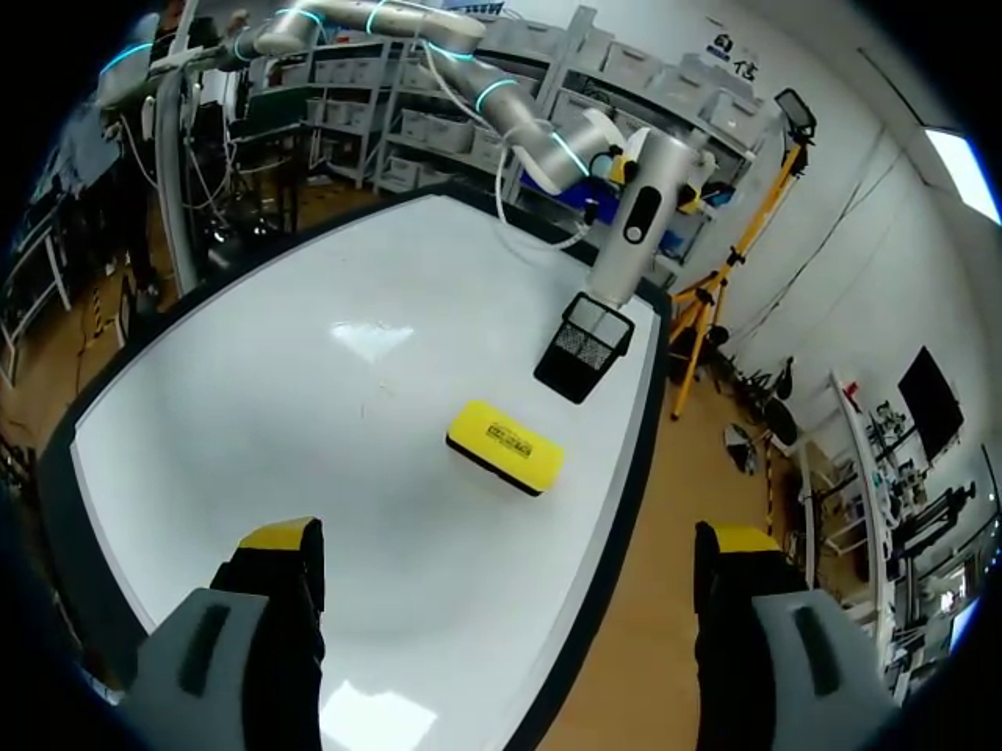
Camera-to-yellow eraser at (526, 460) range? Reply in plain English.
Around 29.9 centimetres.
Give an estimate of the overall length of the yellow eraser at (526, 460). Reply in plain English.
I'd say 10.8 centimetres.
